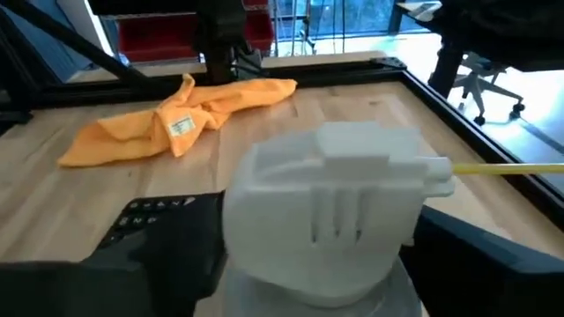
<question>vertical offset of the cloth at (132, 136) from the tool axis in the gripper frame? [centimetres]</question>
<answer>It's 6.3 centimetres down in the gripper's frame.</answer>
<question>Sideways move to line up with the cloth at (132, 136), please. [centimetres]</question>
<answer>That's 23.7 centimetres to the left.</answer>
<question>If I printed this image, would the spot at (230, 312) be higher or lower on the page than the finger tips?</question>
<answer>In the image, the spot at (230, 312) appears lower than the finger tips.</answer>
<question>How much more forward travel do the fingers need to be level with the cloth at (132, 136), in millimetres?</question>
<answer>That'd be 316 millimetres.</answer>
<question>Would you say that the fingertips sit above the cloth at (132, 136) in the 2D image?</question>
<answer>No.</answer>
